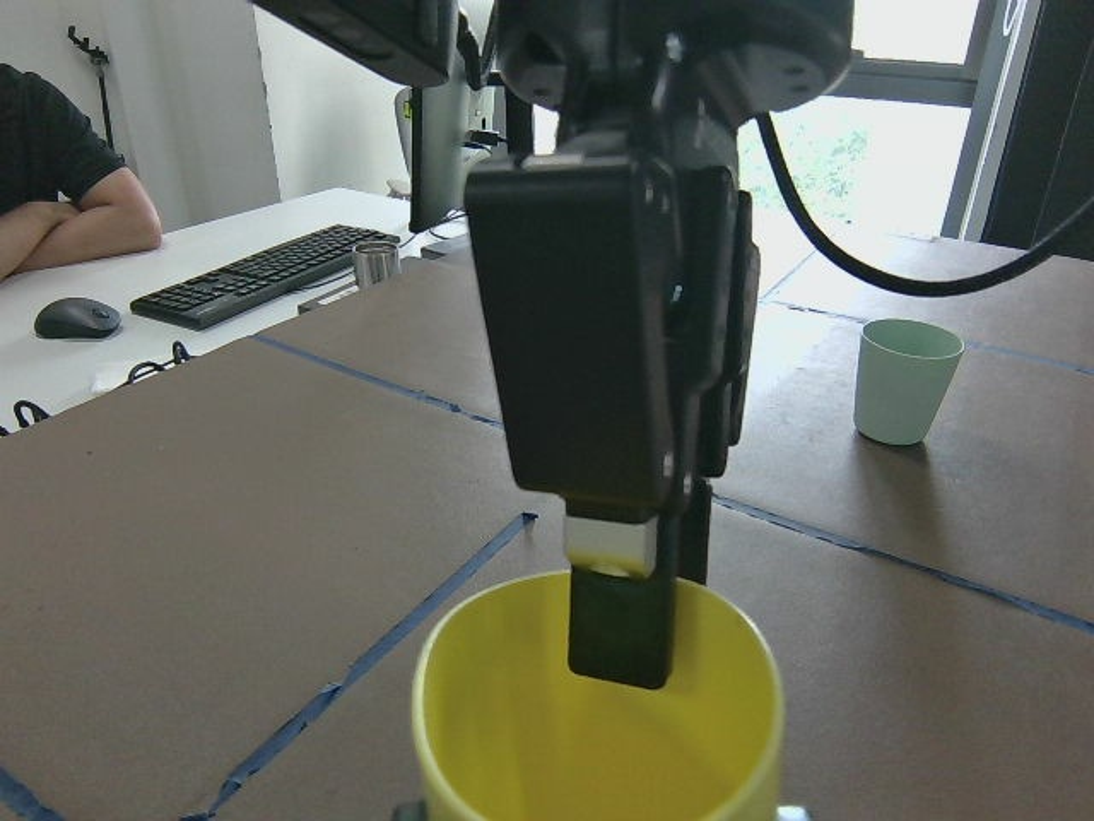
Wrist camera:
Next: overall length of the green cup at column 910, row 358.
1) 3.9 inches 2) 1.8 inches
1
